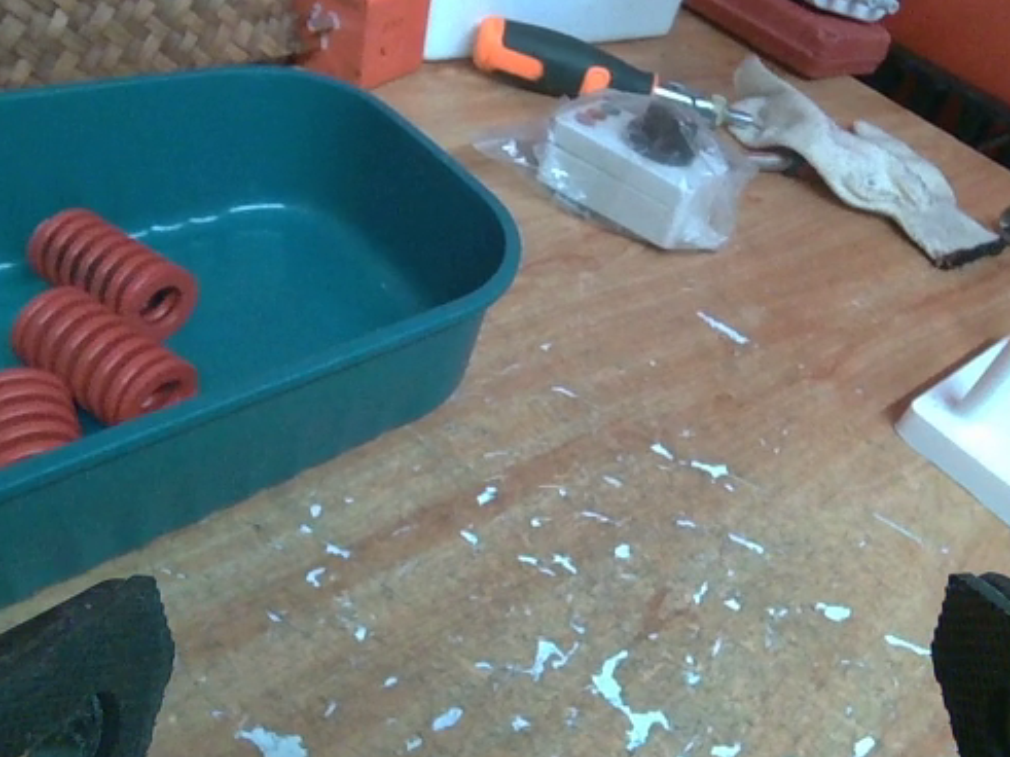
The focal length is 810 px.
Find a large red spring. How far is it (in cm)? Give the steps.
Location: (75, 249)
Endpoints: (38, 229), (190, 312)
Size in pixels = sqrt((190 - 38)^2 + (312 - 229)^2) = 173 px
Actual size ≈ 5.8 cm
Distance from the camera = focal length * actual size / size in pixels = 810 * 5.8 / 173 = 27.2 cm
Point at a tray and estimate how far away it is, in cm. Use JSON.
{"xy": [350, 260], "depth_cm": 34.1}
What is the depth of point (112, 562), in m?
0.225
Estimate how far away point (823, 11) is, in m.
0.652
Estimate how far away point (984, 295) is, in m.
0.454
